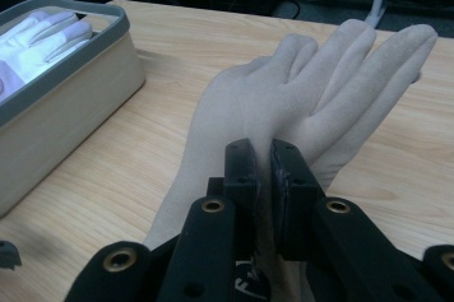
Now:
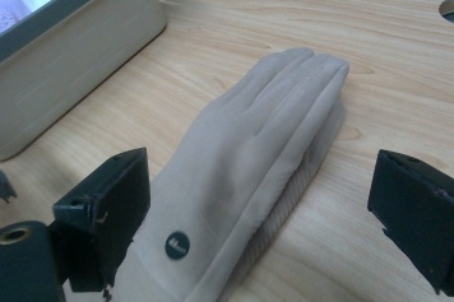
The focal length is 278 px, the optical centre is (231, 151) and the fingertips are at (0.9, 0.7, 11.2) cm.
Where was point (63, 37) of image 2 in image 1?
[57, 99]
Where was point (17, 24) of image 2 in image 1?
[18, 92]
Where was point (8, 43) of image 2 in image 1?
[8, 110]
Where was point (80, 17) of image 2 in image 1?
[74, 79]
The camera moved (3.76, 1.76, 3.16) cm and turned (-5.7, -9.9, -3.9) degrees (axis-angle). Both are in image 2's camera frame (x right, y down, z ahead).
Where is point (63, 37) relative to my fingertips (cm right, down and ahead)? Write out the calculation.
Match in image 1: (57, 99)
Lens distortion: small
Without the rotation = (57, 99) rotated by (5.7, 9.9, 3.9) degrees = (119, 66)
Parallax in x = 119 − 63 = 56 px
Pixels from centre = 119 − 231 = -112 px
Depth = (focal length × move right − pixels from centre × move ahead) ÷ parallax = (278 × 3.76 − (-112) × 3.16) ÷ 56 = (1045.28 − (-353.92)) ÷ 56 = 1399.2 ÷ 56 = 25.0 cm
Right of the camera ≈ -15.3 cm
Down from the camera ≈ -10.3 cm
From the fingertips = (right, down, depth) − fingertips = (-15.3, -10.3, 25.0) − (0.9, 0.7, 11.2) = (-16.2, -11.0, 13.8) cm
Is that point where the fingertips would close? no
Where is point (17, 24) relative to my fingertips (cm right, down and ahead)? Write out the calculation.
Match in image 1: (18, 92)
Lens distortion: small
Without the rotation = (18, 92) rotated by (5.7, 9.9, 3.9) degrees = (86, 58)
Parallax in x = 86 − 17 = 69 px
Pixels from centre = 86 − 231 = -145 px
Depth = (focal length × move right − pixels from centre × move ahead) ÷ parallax = (278 × 3.76 − (-145) × 3.16) ÷ 69 = (1045.28 − (-458.2)) ÷ 69 = 1503.48 ÷ 69 = 21.8 cm
Right of the camera ≈ -17.0 cm
Down from the camera ≈ -10.1 cm
From the fingertips = (right, down, depth) − fingertips = (-17.0, -10.1, 21.8) − (0.9, 0.7, 11.2) = (-17.9, -10.8, 10.6) cm
Is that point where the fingertips would close? no
